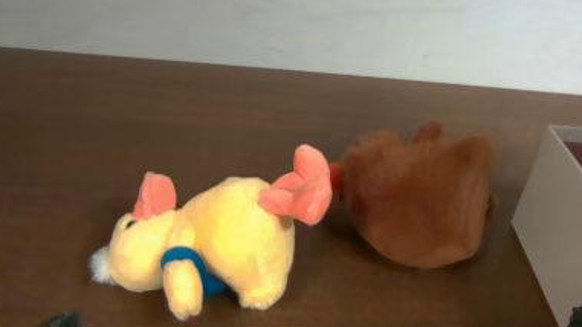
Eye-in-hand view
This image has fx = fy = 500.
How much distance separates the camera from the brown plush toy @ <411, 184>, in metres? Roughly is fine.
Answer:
0.33 m
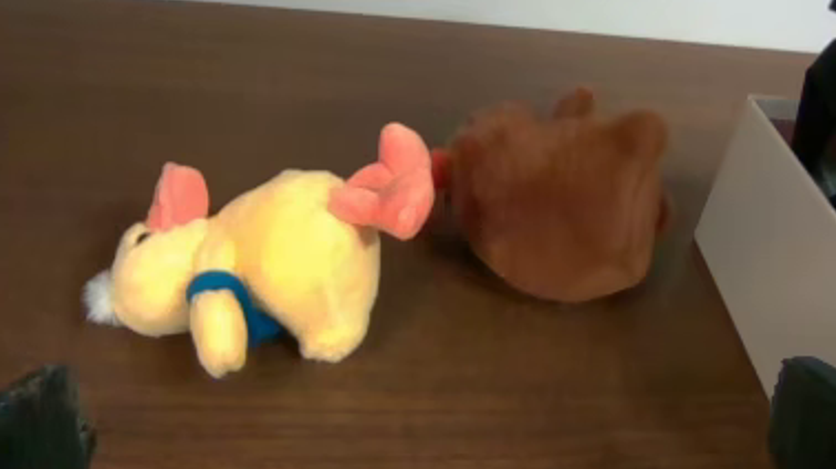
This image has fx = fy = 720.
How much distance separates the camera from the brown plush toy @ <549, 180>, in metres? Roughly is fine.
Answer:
0.33 m
